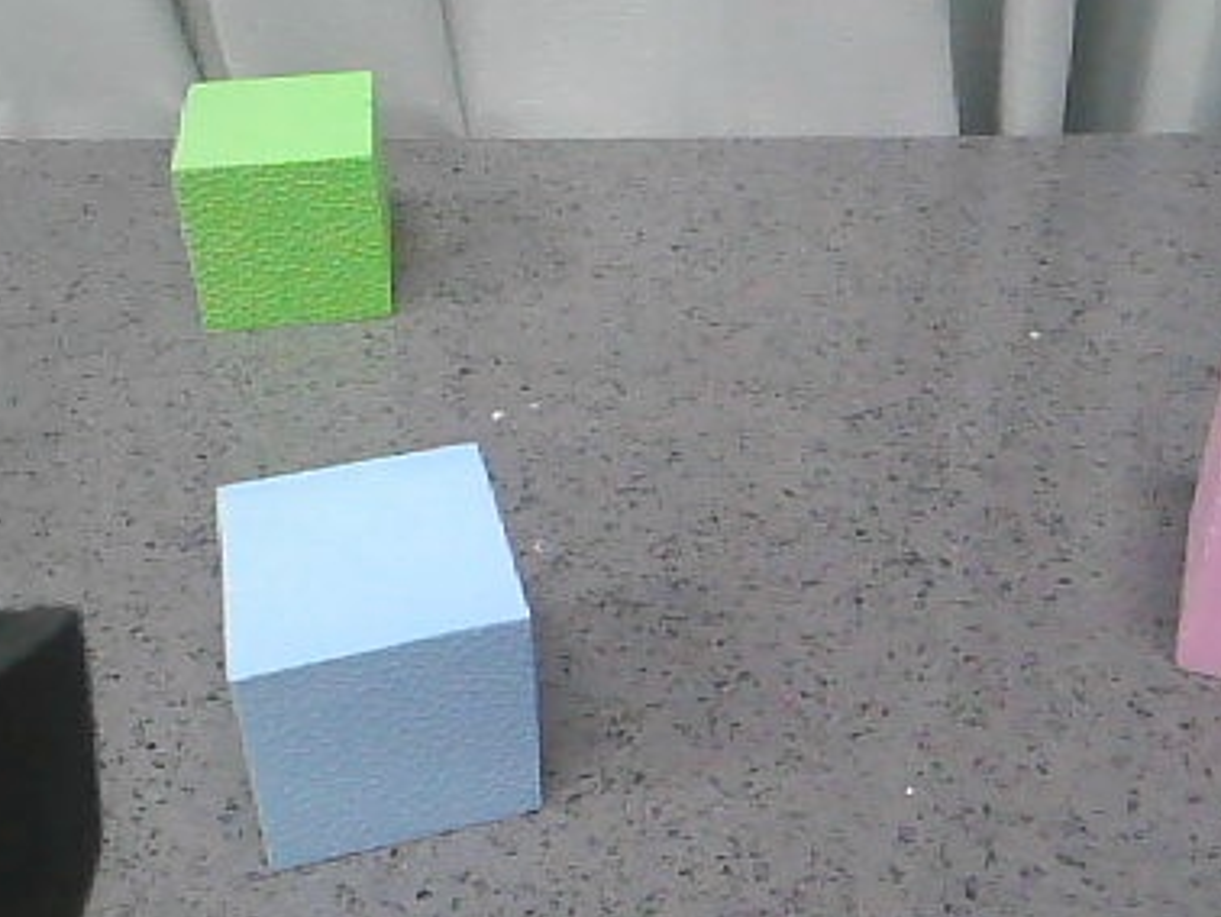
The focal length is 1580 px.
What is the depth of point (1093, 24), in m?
0.640
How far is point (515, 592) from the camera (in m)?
0.329
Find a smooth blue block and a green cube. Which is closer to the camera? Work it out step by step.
Smooth blue block: at (382, 650), depth ~ 31.8 cm
Green cube: at (279, 156), depth ~ 48.8 cm
Comparison: 31.8 < 48.8
Closer to the camera: smooth blue block
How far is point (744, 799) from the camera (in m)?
0.359
